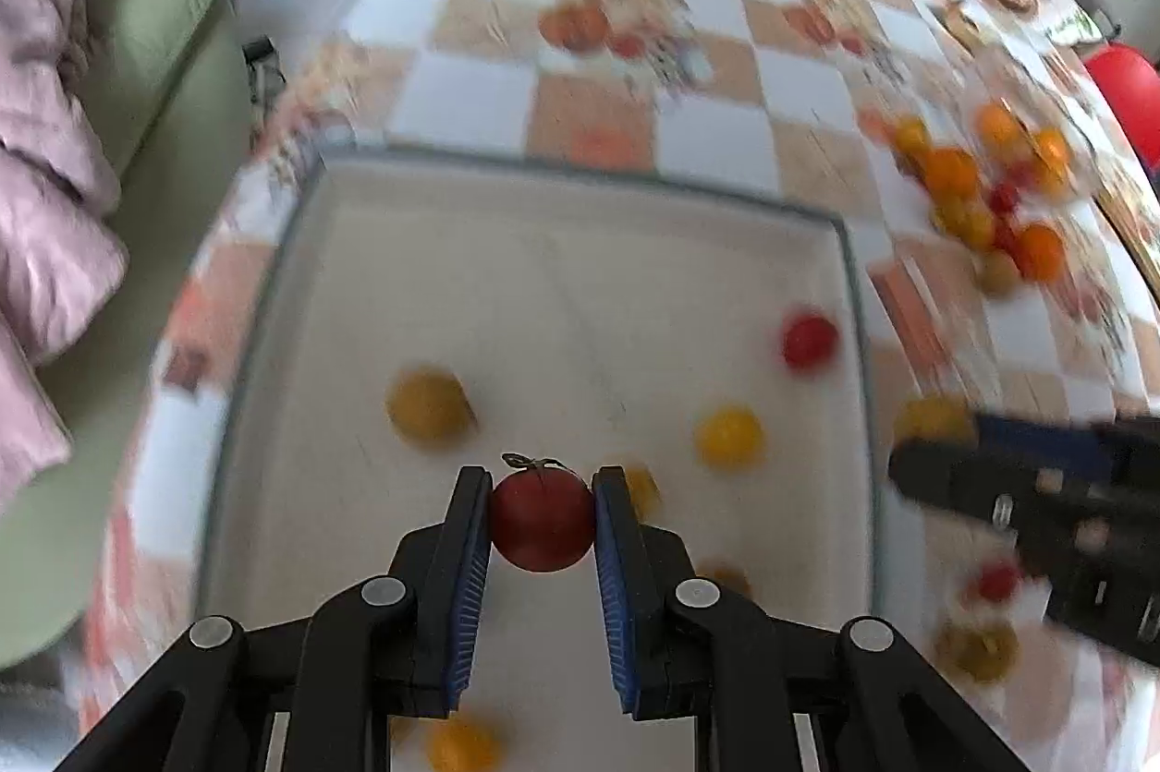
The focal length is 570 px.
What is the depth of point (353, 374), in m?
0.195
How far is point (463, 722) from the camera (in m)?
0.142
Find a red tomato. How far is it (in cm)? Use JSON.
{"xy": [539, 504], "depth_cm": 11.0}
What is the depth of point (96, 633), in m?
0.145
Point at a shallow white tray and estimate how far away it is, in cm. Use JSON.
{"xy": [595, 312], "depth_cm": 21.0}
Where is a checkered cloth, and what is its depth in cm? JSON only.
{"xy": [452, 50], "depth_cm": 27.4}
